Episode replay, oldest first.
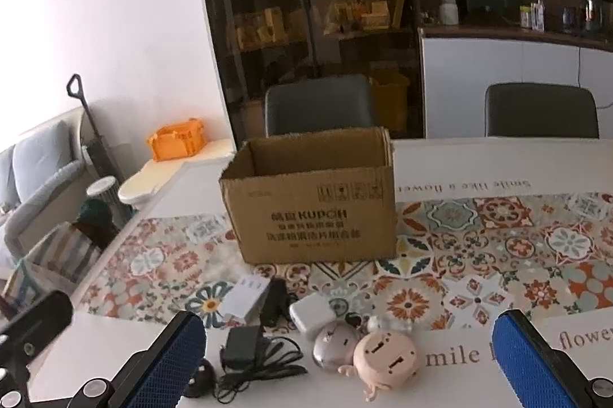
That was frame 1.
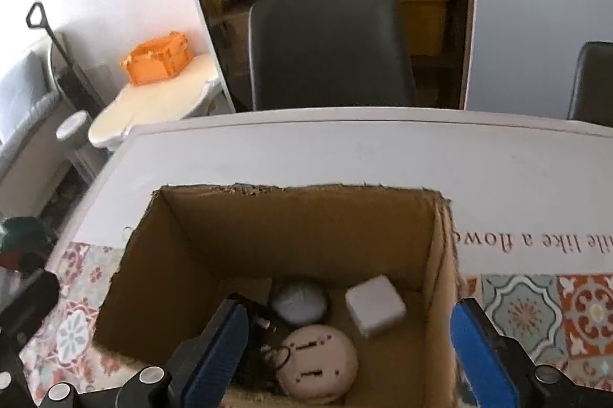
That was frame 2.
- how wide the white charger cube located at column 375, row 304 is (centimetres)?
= 4.7
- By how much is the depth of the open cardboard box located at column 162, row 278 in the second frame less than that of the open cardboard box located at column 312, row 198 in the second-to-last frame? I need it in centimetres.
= 17.7
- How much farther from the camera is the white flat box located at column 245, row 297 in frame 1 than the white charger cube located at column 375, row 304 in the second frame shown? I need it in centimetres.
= 14.6
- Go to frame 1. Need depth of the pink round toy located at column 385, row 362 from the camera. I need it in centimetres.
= 32.6
